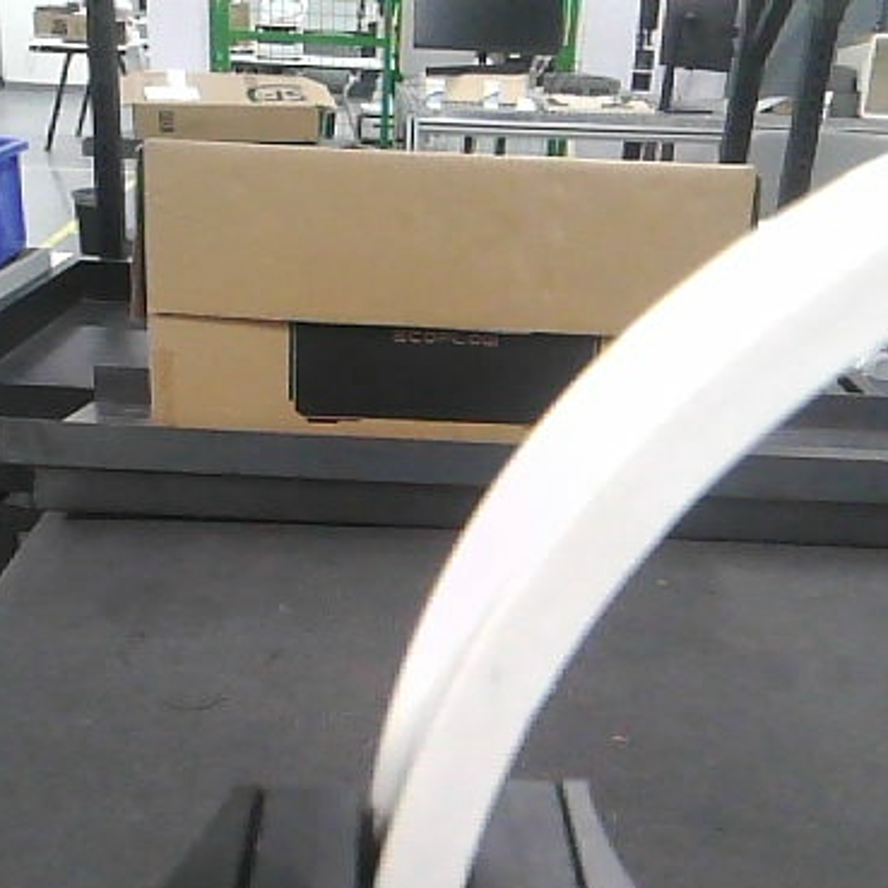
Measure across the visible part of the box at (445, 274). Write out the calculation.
Actual size ≈ 21.4 cm
Edge pixels: (438, 436), (451, 155)
Size in the image = sqrt((451 - 438)^2 + (436 - 155)^2) = 281 px
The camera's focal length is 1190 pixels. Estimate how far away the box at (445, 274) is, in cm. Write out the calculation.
Depth = focal length * actual size / size in the image = 1190 * 21.4 / 281 = 90.6 cm
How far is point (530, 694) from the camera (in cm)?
8.7
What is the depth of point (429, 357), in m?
0.931
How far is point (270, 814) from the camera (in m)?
0.099
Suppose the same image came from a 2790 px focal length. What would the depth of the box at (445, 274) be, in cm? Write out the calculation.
Depth = focal length * actual size / size in the image = 2790 * 21.4 / 281 = 212.5 cm
